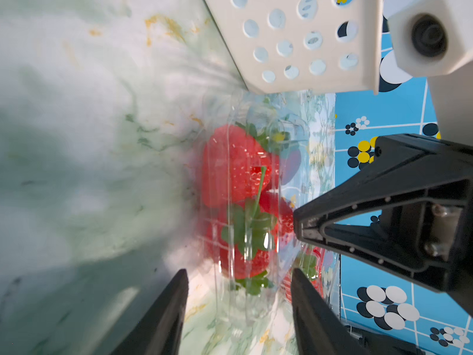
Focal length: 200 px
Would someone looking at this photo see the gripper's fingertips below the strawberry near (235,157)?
yes
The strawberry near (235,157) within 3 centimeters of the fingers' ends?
no
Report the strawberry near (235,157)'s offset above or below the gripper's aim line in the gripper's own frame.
4.6 centimeters up
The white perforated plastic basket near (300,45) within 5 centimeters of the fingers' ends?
no
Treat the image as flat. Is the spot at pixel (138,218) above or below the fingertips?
above
